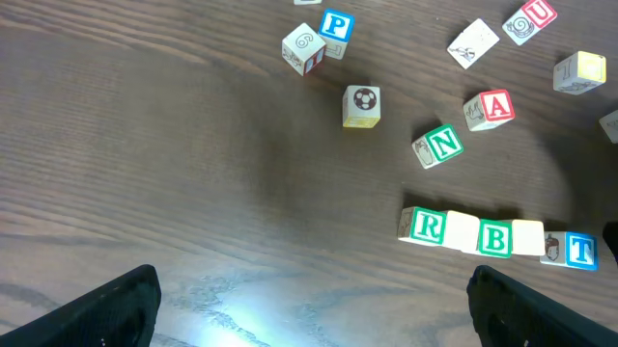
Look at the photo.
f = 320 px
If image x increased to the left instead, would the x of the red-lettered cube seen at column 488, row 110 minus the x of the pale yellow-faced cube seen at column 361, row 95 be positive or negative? negative
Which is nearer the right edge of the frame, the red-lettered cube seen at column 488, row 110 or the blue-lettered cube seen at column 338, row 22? the red-lettered cube
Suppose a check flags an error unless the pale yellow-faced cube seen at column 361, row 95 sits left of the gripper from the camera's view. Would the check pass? no
